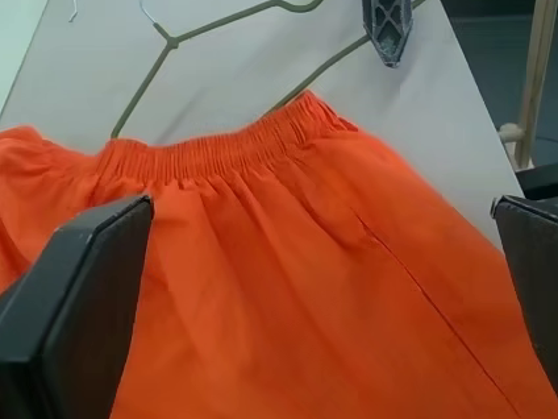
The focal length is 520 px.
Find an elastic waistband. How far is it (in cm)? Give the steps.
Pixel: (304, 120)
Edge pixels: (103, 173), (337, 116)
Span in pixels = √((337 − 103)² + (173 − 116)²) = 241 px
True span ≈ 14.2 cm
Depth = focal length × true span ÷ span in pixels = 520 × 14.2 ÷ 241 = 30.6 cm
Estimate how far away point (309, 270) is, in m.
0.25
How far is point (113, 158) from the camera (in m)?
0.31
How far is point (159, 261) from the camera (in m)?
0.27
